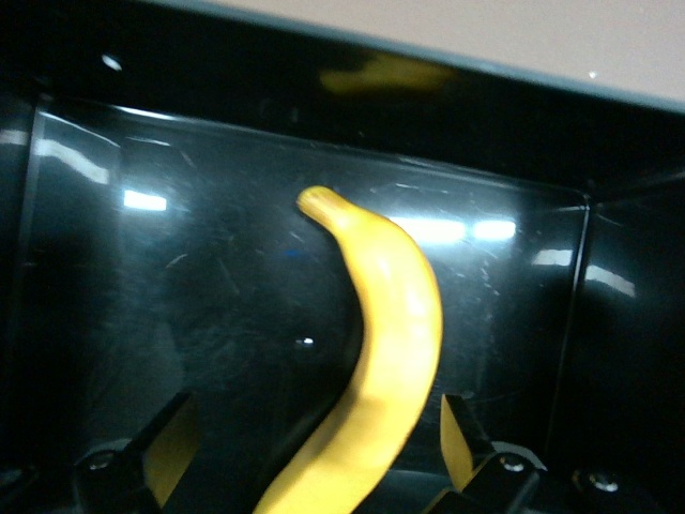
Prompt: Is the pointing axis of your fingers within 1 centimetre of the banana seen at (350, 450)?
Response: no

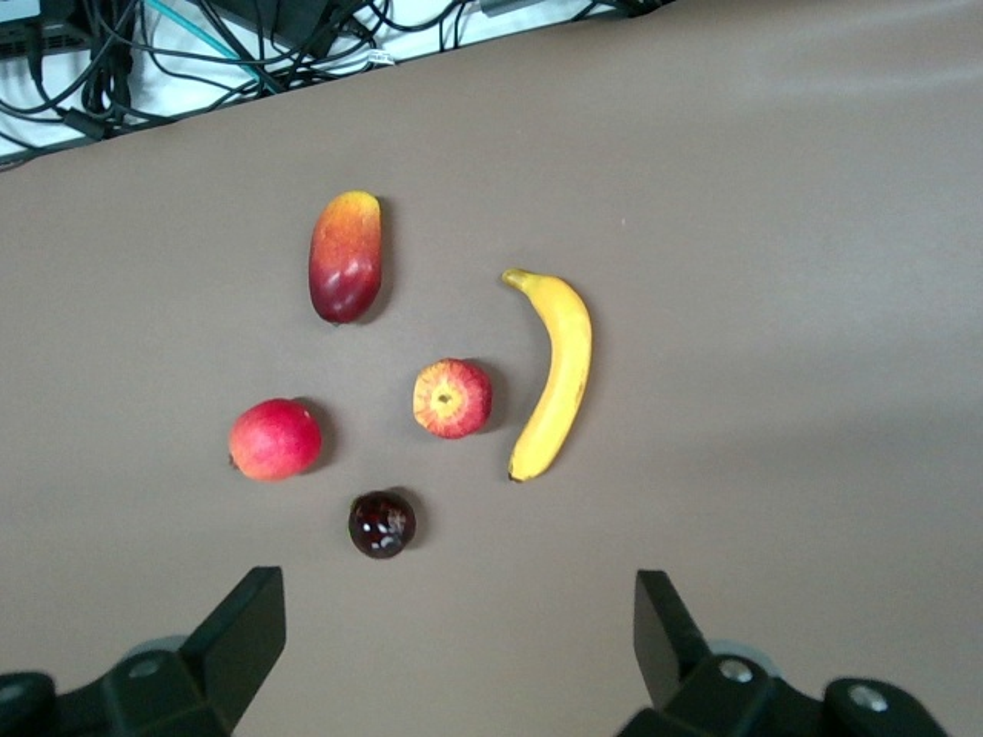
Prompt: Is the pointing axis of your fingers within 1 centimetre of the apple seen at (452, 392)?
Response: no

